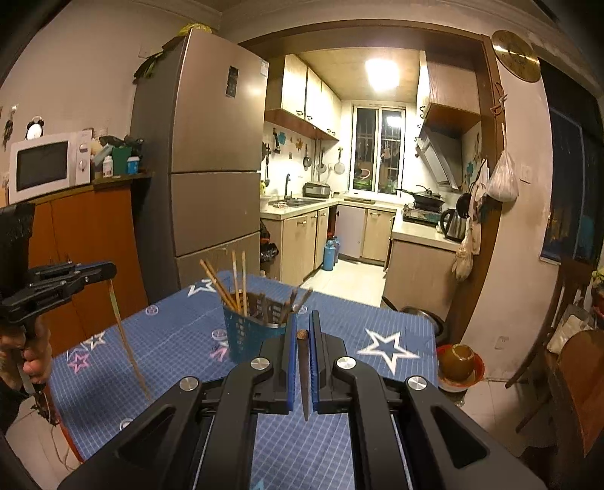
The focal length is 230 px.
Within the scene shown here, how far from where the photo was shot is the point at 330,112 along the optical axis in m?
2.59

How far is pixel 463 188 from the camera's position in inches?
59.67

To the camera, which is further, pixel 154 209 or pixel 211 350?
pixel 154 209

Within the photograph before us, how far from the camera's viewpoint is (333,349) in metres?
0.09

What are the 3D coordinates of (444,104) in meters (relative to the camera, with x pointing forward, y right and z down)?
(1.002, 0.890, -0.949)

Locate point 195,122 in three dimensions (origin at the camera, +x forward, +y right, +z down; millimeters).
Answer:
(774, -436, -558)

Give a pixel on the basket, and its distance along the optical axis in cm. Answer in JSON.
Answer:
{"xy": [245, 336], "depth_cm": 39.2}

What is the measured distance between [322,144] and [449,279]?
2720 mm

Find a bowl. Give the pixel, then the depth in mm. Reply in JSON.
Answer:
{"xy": [461, 364], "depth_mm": 893}

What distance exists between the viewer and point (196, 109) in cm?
74.9

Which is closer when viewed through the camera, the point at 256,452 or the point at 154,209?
the point at 256,452

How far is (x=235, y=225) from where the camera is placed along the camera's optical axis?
115.0 cm

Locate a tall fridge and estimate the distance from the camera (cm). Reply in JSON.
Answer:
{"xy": [204, 158], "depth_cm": 87.5}

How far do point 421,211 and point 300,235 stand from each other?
1.10 metres

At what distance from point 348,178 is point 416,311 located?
247.0 cm

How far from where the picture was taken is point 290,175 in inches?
97.73

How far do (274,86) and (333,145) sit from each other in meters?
1.75

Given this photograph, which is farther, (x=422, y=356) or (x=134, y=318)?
(x=134, y=318)

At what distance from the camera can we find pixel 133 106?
899 mm

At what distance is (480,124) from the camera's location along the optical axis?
40.12 inches

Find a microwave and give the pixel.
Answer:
(49, 164)
